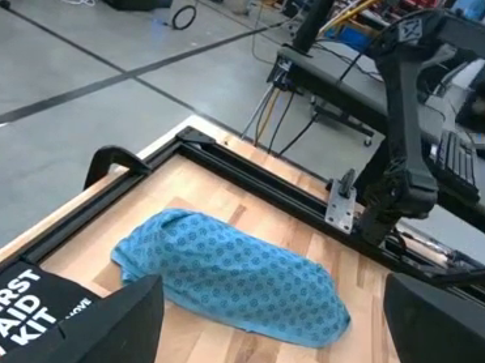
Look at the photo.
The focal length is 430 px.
Measure the sideways offset of the cloth seen at [239, 281] from the jaws.
That's 1.1 centimeters to the left.
Along the approach axis only, how far from the fingertips to the cloth seen at [239, 281]?
Still 32.7 centimeters.
